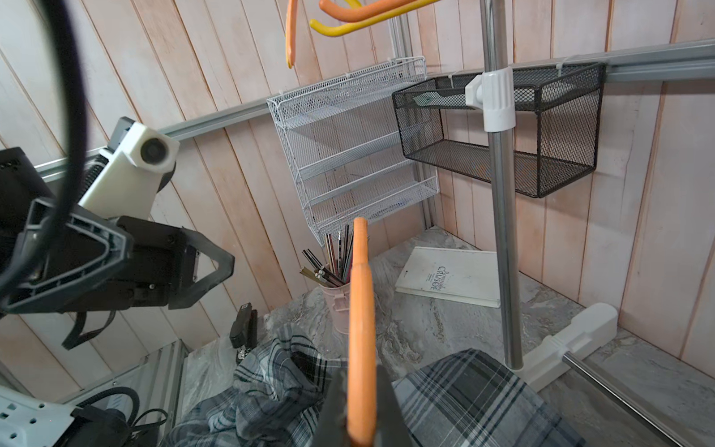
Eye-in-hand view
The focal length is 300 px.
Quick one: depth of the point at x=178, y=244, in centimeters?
24.8cm
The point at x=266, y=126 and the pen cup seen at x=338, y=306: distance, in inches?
16.1in
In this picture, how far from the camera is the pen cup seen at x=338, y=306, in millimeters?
606mm
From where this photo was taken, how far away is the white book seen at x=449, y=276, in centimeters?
67.4cm
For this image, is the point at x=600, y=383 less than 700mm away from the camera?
Yes
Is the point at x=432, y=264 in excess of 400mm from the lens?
Yes
